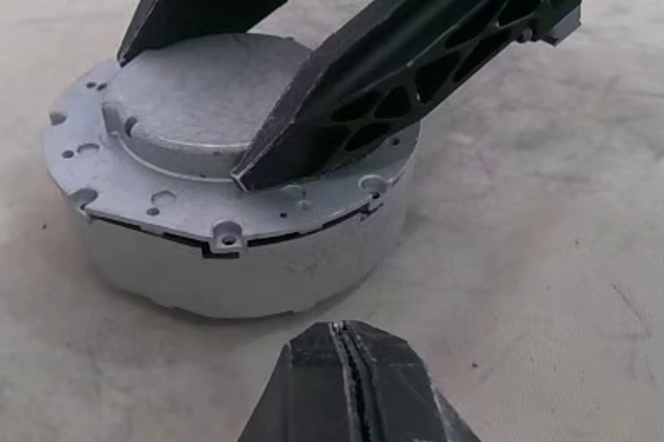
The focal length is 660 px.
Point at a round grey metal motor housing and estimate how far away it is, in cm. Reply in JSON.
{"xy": [149, 134], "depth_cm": 15.0}
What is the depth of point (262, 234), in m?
0.137
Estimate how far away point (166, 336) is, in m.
0.158
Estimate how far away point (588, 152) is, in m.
0.202
